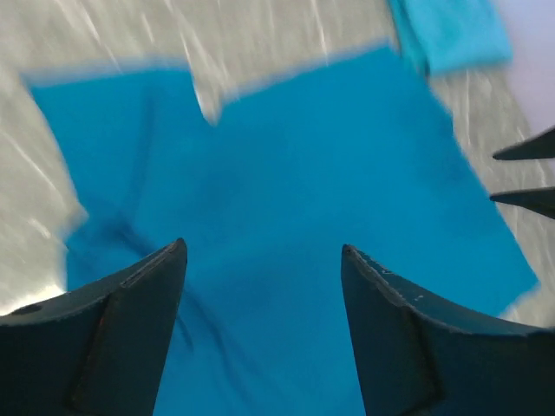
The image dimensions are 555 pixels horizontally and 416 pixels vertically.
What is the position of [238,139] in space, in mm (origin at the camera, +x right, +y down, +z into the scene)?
(-45, -84, 404)

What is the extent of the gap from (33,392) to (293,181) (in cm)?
37.2

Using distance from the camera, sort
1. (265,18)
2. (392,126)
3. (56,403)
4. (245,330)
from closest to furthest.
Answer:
(56,403) < (245,330) < (265,18) < (392,126)

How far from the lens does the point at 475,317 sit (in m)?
0.074

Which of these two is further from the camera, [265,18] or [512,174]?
[512,174]

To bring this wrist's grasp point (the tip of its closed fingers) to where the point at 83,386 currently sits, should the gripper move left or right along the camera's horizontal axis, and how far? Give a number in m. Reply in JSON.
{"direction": "left", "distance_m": 0.035}

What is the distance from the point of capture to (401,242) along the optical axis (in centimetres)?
46.2

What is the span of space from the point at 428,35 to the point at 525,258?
0.396m

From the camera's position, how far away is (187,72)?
0.401m

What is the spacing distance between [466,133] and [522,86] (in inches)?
8.17

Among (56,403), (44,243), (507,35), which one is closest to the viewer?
(56,403)

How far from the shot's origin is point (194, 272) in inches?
13.88

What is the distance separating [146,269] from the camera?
0.109 m

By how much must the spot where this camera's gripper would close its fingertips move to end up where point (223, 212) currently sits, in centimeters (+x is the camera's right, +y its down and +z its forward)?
(-5.3, -1.5, 22.9)

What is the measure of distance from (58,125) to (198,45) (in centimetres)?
18.6

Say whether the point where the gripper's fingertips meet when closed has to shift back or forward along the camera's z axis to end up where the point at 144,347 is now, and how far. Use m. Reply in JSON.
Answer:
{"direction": "back", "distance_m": 0.047}

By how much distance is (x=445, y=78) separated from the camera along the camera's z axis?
22.58 inches

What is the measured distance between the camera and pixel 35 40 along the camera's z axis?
0.346 metres

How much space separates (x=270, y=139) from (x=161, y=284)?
32.6 centimetres

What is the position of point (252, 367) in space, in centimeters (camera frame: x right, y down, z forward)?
(-2.5, 16.5, 35.4)

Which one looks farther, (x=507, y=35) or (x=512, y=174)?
(x=507, y=35)

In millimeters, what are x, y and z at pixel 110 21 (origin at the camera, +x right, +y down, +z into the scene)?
(-188, -214, 380)

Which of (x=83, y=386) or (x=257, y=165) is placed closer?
(x=83, y=386)

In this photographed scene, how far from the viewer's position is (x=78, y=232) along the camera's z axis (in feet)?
1.060

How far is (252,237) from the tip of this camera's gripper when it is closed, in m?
0.237

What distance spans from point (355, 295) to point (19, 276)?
0.315 metres

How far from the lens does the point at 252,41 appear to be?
1.460 feet
